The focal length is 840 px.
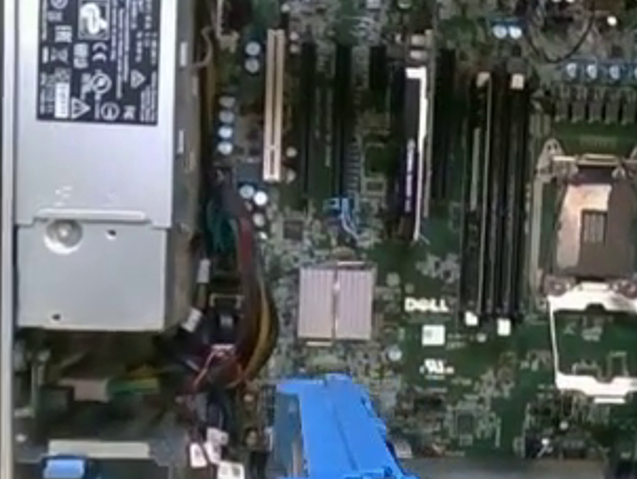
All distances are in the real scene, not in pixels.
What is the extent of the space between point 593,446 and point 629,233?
134 millimetres

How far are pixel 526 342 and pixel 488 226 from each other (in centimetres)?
7.5

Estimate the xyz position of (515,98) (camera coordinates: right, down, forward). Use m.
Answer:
(0.116, -0.082, 0.514)

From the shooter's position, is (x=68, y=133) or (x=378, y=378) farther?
(x=378, y=378)

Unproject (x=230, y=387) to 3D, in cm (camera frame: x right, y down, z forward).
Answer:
(-4.8, 8.1, 45.3)

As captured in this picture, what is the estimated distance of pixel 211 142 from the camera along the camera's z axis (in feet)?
1.640

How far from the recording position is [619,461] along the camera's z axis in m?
0.524

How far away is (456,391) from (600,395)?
0.288ft

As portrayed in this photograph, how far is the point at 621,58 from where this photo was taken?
0.526 meters

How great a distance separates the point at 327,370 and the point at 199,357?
9.1 centimetres

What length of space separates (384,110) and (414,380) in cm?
16.4

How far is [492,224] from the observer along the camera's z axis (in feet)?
1.689

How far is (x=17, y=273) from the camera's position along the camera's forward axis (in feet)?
1.162

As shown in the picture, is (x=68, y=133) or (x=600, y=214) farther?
(x=600, y=214)

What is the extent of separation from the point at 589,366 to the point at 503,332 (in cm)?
6.6

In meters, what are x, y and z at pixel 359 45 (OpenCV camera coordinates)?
(0.024, -0.114, 0.517)

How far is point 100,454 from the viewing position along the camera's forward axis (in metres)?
0.362

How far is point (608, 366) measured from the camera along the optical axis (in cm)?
52.0

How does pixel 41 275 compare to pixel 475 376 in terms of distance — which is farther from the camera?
pixel 475 376

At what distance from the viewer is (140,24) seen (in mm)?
360

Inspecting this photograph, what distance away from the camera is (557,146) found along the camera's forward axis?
522 mm
